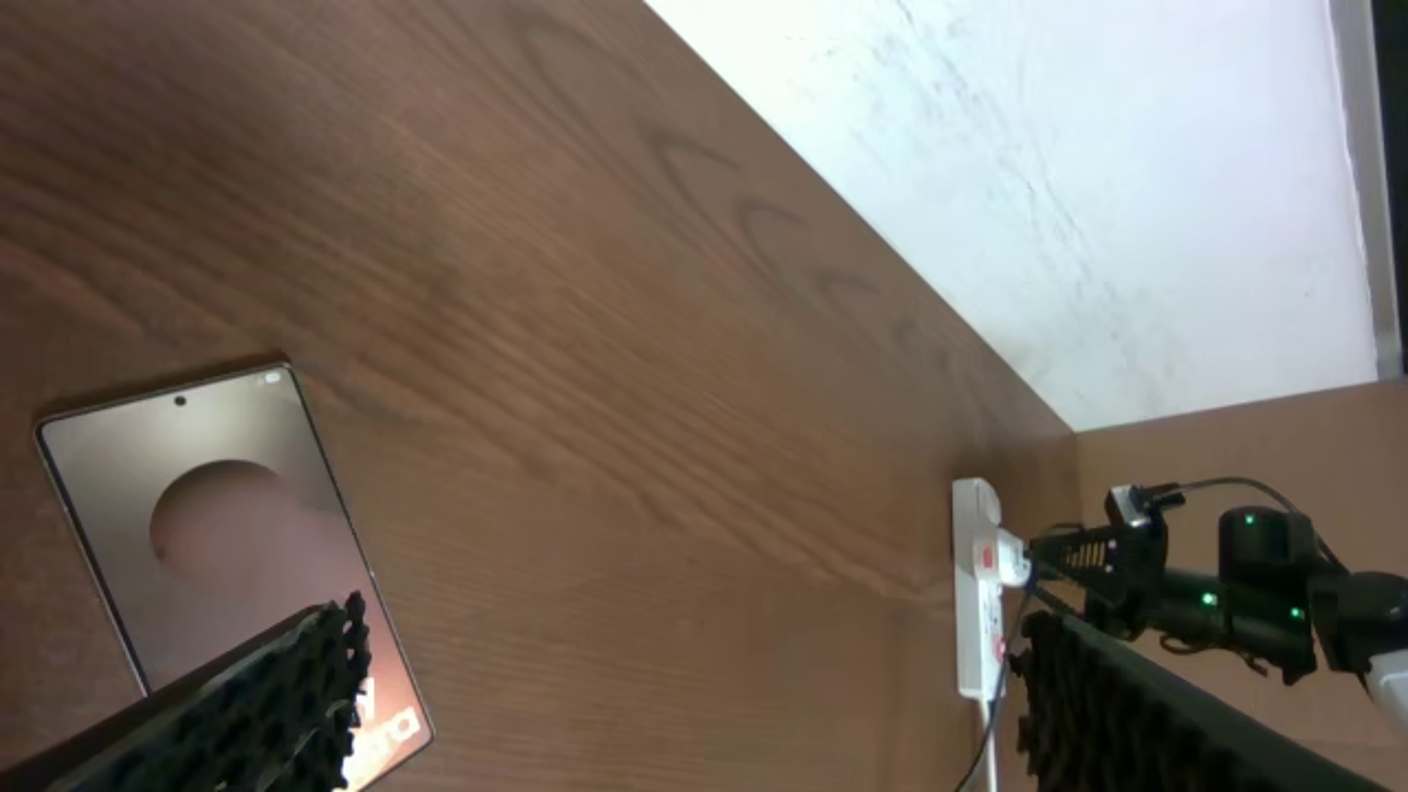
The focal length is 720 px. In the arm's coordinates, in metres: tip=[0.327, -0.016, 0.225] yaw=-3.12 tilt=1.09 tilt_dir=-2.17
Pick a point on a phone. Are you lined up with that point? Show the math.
Phone: pixel (188, 465)
Going straight down, the gripper lands at: (196, 646)
Gap right in the picture ≈ -0.018 m
Gap up in the picture ≈ 0.058 m
Picture right, in the arm's axes = (cos(yaw), sin(yaw)) = (cos(-3.12), sin(-3.12)) = (-1.000, -0.022)
Picture up, in the arm's axes = (-sin(yaw), cos(yaw)) = (0.022, -1.000)
Move = gap right × picture right + gap up × picture up = -0.018 × (-1.000, -0.022) + 0.058 × (0.022, -1.000) = (0.019, -0.058) m
Target = tip + move = (0.327, -0.016) + (0.019, -0.058) = (0.346, -0.074) m
Distance to move = √(0.019² + (-0.058)²) = 0.061 m
Lined up (within 0.02 m)? 0.061 ≥ 0.02, so no
